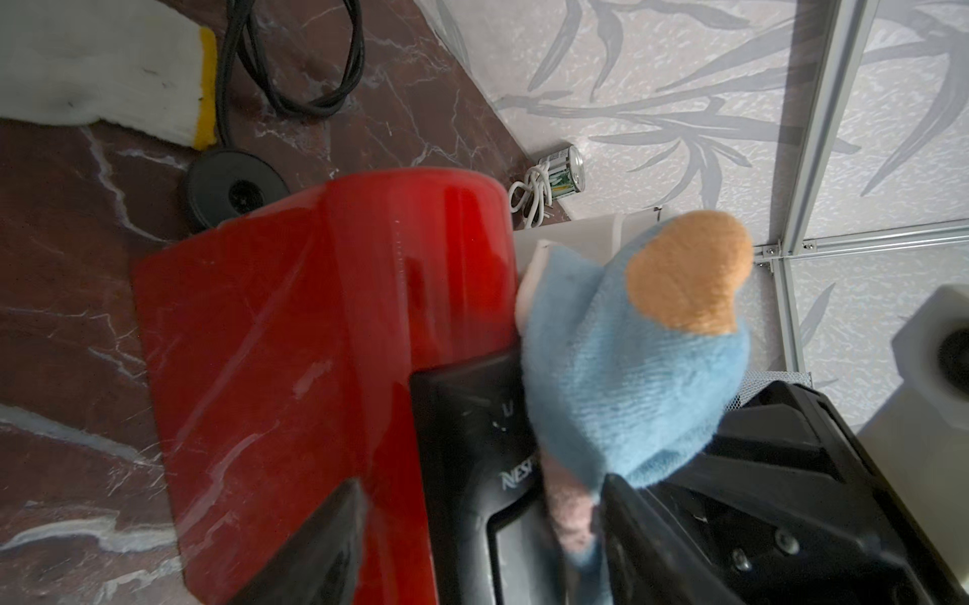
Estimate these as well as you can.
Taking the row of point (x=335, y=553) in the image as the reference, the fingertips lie above it.
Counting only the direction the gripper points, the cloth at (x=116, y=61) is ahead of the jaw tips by 0.147 m.
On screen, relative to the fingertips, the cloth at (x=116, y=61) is higher.
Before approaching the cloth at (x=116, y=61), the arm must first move 0.190 m to the left and 0.113 m up.
